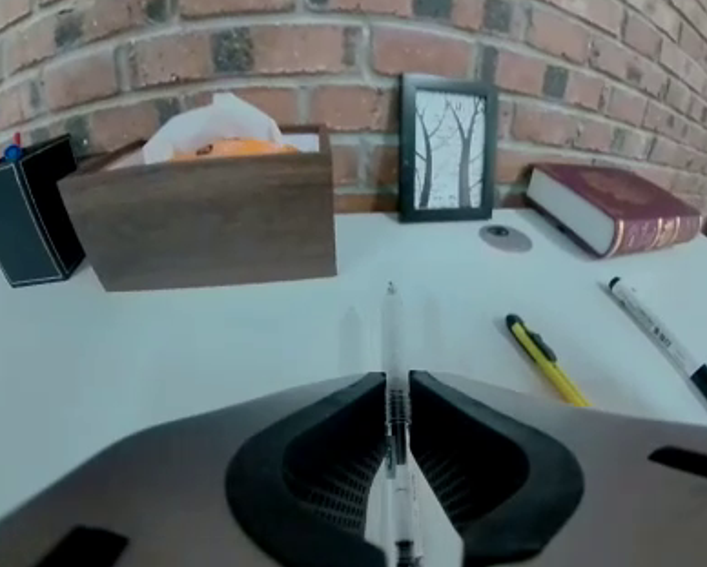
[request] the depth at the point at (625, 50)? Reply in plain English.
[reply] It's roughly 18.5 centimeters from the lens.
[request] Depth of the point at (440, 236) from the viewer? Reply in plain English.
[reply] That's 26.6 centimeters.
[request] How far back from the lens is the point at (354, 20)? Reply in plain English.
[reply] I'd estimate 18.5 centimeters.
[request] I'd like the distance from the camera to the point at (288, 263). Reply in plain English.
[reply] I'd estimate 20.7 centimeters.
[request] The point at (441, 201) is it farther from camera than the point at (387, 44)? Reply YES or NO.
[reply] YES
